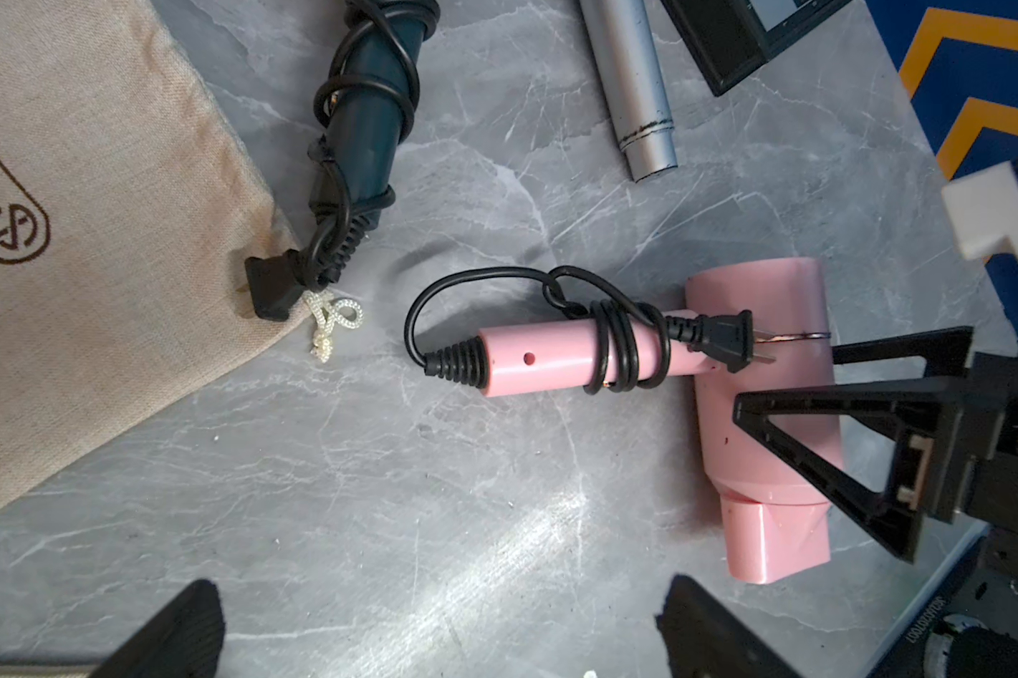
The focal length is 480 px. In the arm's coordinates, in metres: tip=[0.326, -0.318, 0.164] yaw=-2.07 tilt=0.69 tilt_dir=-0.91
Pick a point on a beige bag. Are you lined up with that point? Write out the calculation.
Beige bag: at (23, 206)
Spot straight below the gripper: (350, 492)
Offset right in the image ≈ -0.140 m
Offset up in the image ≈ 0.116 m
Image right, in the arm's axes = (cos(yaw), sin(yaw)) = (cos(-2.07), sin(-2.07)) = (-0.479, -0.878)
Image up, in the arm's axes = (-sin(yaw), cos(yaw)) = (0.878, -0.479)
Move = offset right · image right + offset up · image up = -0.140 · (-0.479, -0.878) + 0.116 · (0.878, -0.479) = (0.169, 0.067) m
Goal = tip + move = (0.326, -0.318) + (0.169, 0.067) = (0.495, -0.251) m
Length of the move = √(0.169² + 0.067²) = 0.182 m
Lined up (within 0.02 m)? 0.182 ≥ 0.02, so no
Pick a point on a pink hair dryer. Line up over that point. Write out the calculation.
Pink hair dryer: at (524, 359)
Spot straight below the gripper: (350, 492)
Offset right in the image ≈ 0.077 m
Offset up in the image ≈ 0.059 m
Image right, in the arm's axes = (cos(yaw), sin(yaw)) = (cos(-2.07), sin(-2.07)) = (-0.479, -0.878)
Image up, in the arm's axes = (-sin(yaw), cos(yaw)) = (0.878, -0.479)
Move = offset right · image right + offset up · image up = 0.077 · (-0.479, -0.878) + 0.059 · (0.878, -0.479) = (0.015, -0.096) m
Goal = tip + move = (0.326, -0.318) + (0.015, -0.096) = (0.341, -0.414) m
Length of the move = √(0.015² + (-0.096)²) = 0.097 m
Lined up to begin with (within 0.02 m)? 0.097 ≥ 0.02, so no
